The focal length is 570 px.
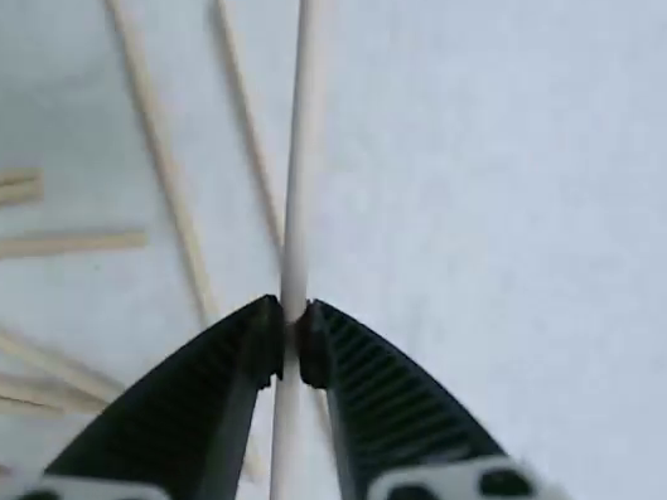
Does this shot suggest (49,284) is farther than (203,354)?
Yes

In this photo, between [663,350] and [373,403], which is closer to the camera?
[373,403]

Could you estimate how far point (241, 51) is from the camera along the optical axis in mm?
204

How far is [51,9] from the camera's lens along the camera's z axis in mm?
191

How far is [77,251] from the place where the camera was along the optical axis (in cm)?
20.2

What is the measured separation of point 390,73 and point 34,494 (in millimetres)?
181

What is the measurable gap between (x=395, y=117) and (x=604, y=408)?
0.150 m

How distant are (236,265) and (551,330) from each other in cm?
13.1

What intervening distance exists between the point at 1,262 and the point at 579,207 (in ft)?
0.720

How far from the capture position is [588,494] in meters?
0.247

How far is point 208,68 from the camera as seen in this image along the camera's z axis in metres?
0.203

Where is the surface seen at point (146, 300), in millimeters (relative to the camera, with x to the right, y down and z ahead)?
(-69, 19, 209)

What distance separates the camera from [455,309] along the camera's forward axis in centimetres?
23.0

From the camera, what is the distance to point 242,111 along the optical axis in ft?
0.680

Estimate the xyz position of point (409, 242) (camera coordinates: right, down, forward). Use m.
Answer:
(0.030, -0.003, 0.224)

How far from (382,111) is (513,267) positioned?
0.269ft

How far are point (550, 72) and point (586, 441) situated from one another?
6.02 inches

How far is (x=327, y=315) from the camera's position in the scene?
0.126m

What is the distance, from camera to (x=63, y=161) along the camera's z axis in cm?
19.8

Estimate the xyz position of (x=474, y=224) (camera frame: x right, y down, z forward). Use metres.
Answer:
(0.056, -0.010, 0.227)

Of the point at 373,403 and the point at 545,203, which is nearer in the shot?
the point at 373,403
